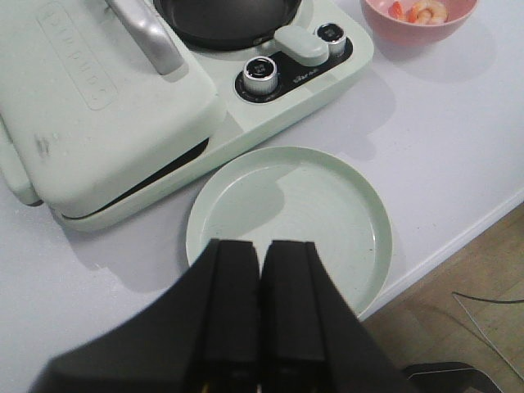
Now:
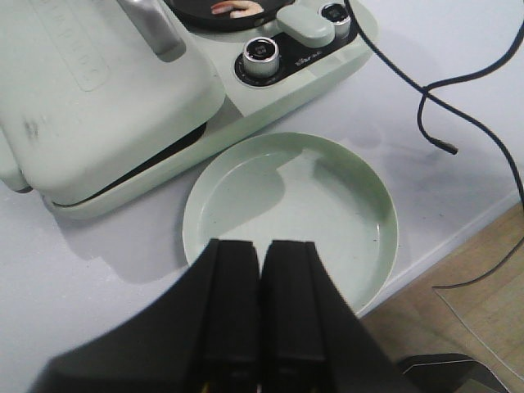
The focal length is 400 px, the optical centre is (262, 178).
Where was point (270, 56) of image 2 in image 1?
[269, 75]
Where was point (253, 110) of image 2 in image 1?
[253, 125]
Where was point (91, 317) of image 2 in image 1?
[98, 325]
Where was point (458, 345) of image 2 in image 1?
[459, 352]
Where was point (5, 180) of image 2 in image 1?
[16, 194]
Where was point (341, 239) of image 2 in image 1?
[338, 248]
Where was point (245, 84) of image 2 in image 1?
[245, 101]
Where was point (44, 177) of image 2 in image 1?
[55, 191]
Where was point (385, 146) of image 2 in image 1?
[380, 158]
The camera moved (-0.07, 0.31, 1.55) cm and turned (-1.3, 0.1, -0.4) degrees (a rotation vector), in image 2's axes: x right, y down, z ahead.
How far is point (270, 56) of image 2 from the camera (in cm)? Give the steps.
Match in image 1: (269, 75)
Lens distortion: small
Without the rotation = (269, 75) rotated by (1.3, -0.1, 0.4) degrees = (269, 65)
Shift in y = 65 - 56 = 9 px, too small to triangulate
Estimated depth ≈ 35.9 cm
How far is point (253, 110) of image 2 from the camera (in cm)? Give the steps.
Match in image 1: (253, 125)
Lens distortion: small
Without the rotation = (253, 125) rotated by (1.3, -0.1, 0.4) degrees = (253, 116)
Shift in y = 116 - 110 = 6 px, too small to triangulate
Estimated depth ≈ 35.6 cm
